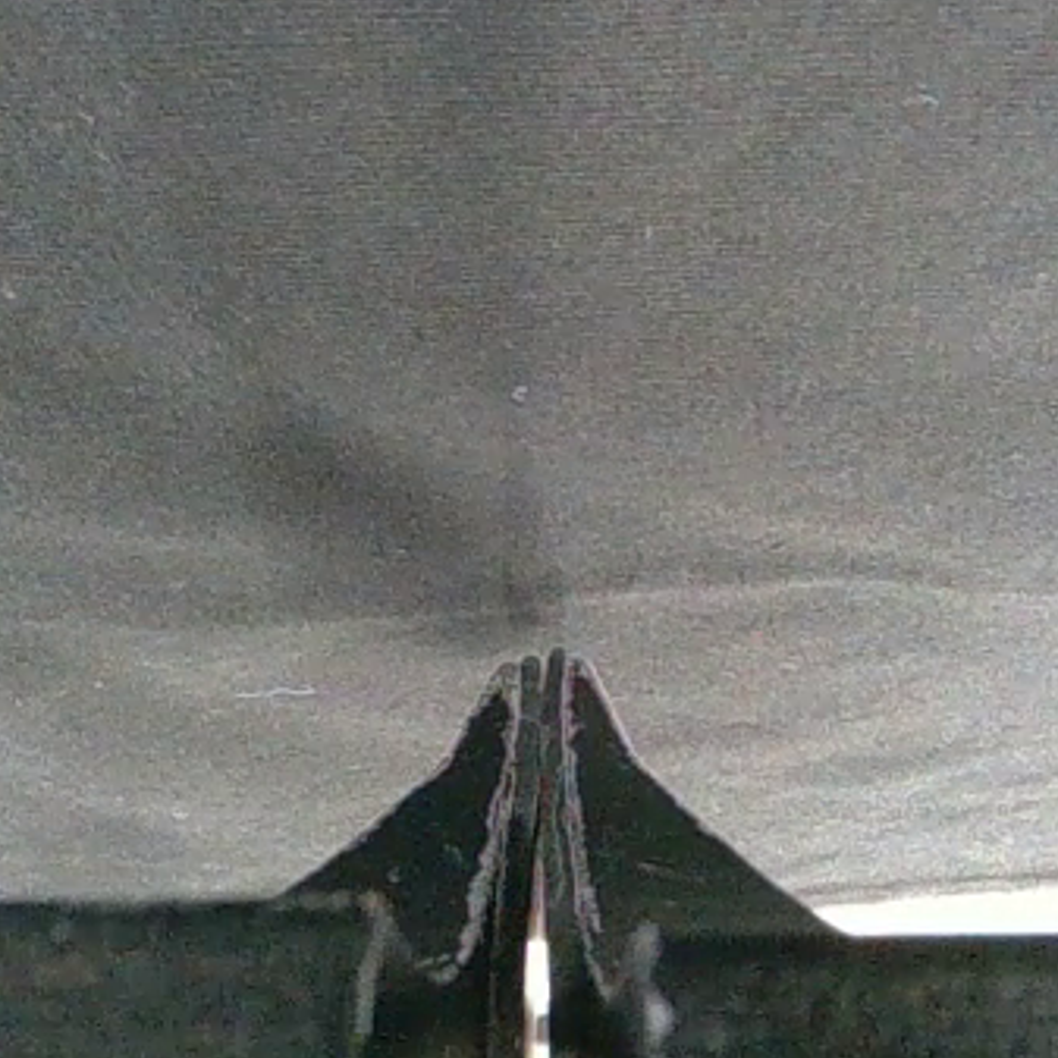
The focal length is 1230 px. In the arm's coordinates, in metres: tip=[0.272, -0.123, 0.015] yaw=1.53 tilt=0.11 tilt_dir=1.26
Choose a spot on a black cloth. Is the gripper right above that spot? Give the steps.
Black cloth: pixel (183, 271)
Going straight down, the gripper lands at: (535, 647)
Gap right in the picture ≈ -0.028 m
Gap up in the picture ≈ 0.064 m
Picture right, in the arm's axes = (cos(yaw), sin(yaw)) = (cos(1.53), sin(1.53)) = (0.041, 0.999)
Picture up, in the arm's axes = (-sin(yaw), cos(yaw)) = (-0.999, 0.041)
Move = gap right × picture right + gap up × picture up = -0.028 × (0.041, 0.999) + 0.064 × (-0.999, 0.041) = (-0.065, -0.025) m
Target = tip + move = (0.272, -0.123) + (-0.065, -0.025) = (0.207, -0.148) m
Distance to move = √((-0.065)² + (-0.025)²) = 0.070 m
Lined up (within 0.02 m)? 0.070 ≥ 0.02, so no
